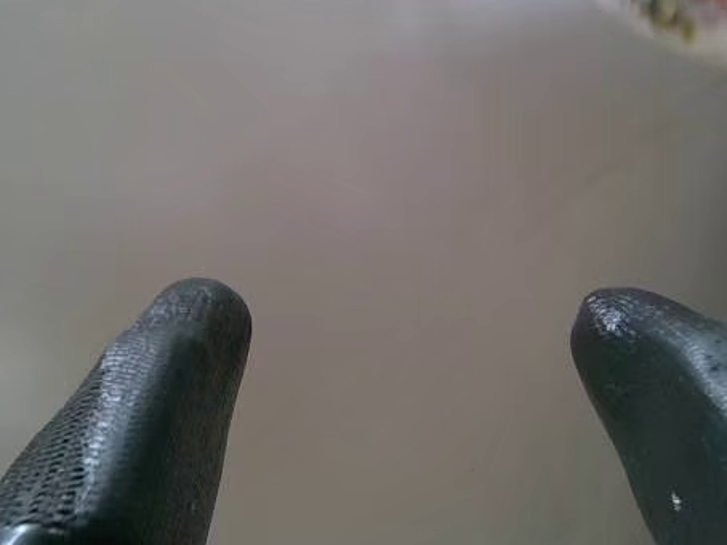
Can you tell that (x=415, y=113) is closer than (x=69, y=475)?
No

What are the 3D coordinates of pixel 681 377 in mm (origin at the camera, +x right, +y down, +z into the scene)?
(35, 12, 73)

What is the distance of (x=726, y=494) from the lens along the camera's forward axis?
0.213ft

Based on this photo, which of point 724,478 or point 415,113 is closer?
point 724,478

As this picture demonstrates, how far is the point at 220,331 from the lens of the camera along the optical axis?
8.7 centimetres

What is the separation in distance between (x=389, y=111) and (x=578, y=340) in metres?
0.131

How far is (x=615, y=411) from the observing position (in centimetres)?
9.2

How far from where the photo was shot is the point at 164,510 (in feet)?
0.216

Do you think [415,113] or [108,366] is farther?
[415,113]

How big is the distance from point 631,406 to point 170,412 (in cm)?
5.9

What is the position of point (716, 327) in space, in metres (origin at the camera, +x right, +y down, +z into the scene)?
(0.040, 0.006, 0.073)

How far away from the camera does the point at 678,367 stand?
0.073 meters

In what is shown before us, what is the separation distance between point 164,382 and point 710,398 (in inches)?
2.27

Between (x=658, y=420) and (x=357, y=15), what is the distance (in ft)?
0.509

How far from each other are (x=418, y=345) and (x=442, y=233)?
4.2 centimetres

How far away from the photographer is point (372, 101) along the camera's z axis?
207 millimetres

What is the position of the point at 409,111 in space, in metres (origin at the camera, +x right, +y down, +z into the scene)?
(0.015, -0.054, 0.215)

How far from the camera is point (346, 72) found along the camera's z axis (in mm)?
199

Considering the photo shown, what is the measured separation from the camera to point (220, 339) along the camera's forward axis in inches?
3.42

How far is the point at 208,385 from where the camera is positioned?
8.2cm

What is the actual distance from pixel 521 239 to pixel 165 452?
0.696 feet
